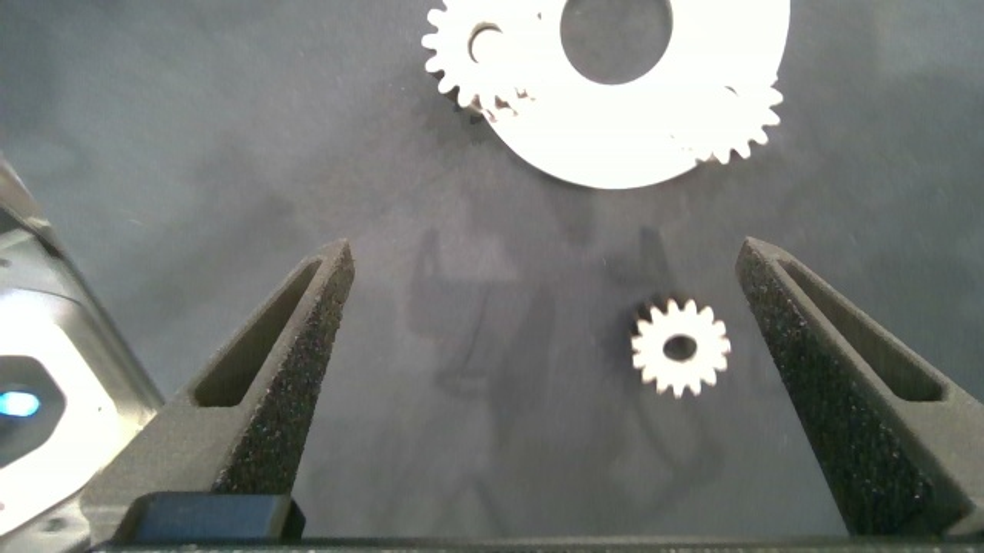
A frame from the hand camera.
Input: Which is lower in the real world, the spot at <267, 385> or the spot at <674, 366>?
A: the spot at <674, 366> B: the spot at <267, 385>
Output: A: the spot at <674, 366>
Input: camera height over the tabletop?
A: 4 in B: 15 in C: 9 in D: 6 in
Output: C: 9 in
